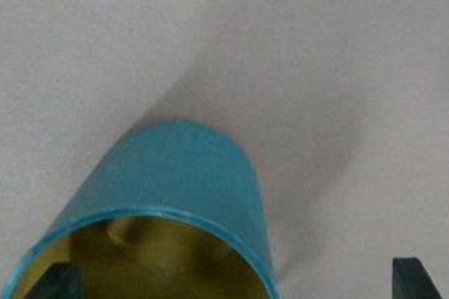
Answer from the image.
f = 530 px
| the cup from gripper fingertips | 9 centimetres |
